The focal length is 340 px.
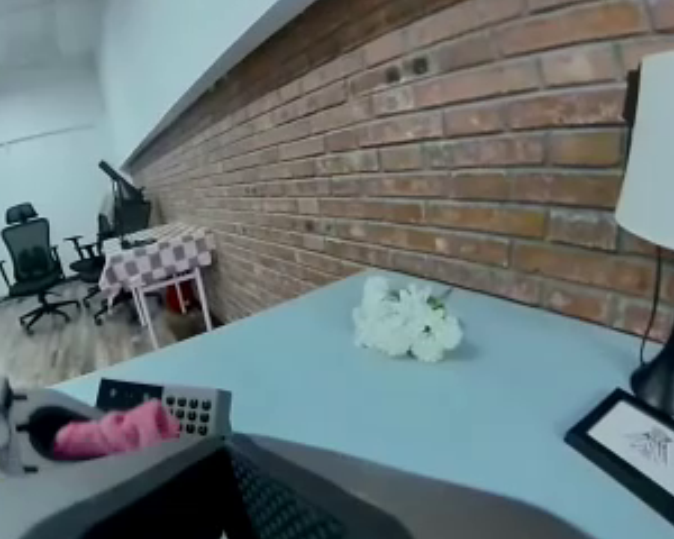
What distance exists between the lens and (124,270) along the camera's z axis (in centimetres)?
148.2

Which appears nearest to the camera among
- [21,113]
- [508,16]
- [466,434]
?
[466,434]

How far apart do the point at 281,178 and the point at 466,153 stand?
2.101ft

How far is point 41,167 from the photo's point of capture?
2.927m

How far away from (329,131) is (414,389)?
672 millimetres

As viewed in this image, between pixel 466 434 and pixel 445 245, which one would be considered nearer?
pixel 466 434

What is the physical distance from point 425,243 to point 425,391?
0.384 metres

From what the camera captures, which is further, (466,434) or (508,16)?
(508,16)

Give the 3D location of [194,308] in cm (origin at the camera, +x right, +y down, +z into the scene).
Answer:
(-110.8, 32.2, 247.3)

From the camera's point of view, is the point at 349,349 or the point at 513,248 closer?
the point at 349,349

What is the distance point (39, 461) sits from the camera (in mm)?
149

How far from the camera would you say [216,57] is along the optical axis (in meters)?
0.901

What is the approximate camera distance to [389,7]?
23.39 inches

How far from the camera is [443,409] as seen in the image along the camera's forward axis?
1.298ft

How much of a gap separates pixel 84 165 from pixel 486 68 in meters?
4.415

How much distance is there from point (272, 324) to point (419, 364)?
11.31 inches

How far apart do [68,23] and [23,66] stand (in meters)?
1.073

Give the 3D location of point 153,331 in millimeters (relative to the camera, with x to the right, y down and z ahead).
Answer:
(-1314, 472, 2187)

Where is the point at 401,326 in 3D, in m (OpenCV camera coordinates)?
(0.093, 0.081, 0.495)

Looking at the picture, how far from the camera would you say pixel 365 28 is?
654 millimetres

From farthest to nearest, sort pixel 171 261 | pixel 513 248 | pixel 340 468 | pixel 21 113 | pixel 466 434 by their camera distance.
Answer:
pixel 21 113
pixel 171 261
pixel 513 248
pixel 466 434
pixel 340 468

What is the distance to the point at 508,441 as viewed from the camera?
13.30 inches

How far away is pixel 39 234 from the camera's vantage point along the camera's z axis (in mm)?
2302
